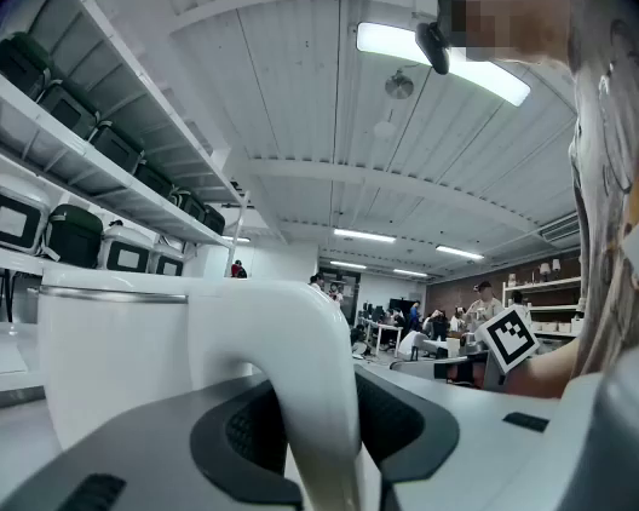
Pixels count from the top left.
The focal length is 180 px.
1. What is the direct line distance between the point at x=485, y=269 and the point at x=276, y=248? I need it in meters. A rough figure will do.
6.0 m
2. Can you measure the point at x=314, y=212 to the point at x=442, y=216? I need it in meters. A rough figure will do.
2.5 m
3. What's the length of the vector from the point at x=239, y=164 to the point at x=318, y=164? I need it in meters. A rough figure will do.
1.1 m
4. Is the camera more than 7 m away from the point at x=276, y=248?
nope
5. Farther one, the point at x=318, y=164 or the point at x=442, y=216?
the point at x=442, y=216
